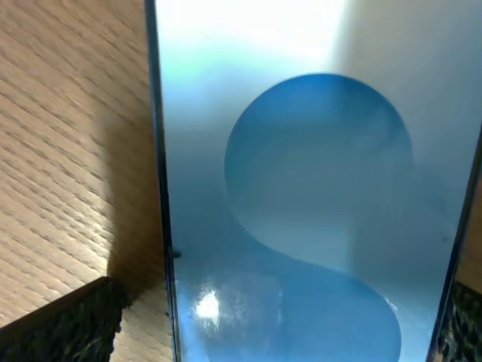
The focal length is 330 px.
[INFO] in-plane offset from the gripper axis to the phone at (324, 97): Right by 12 millimetres / up by 56 millimetres
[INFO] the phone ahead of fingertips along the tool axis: 8 millimetres
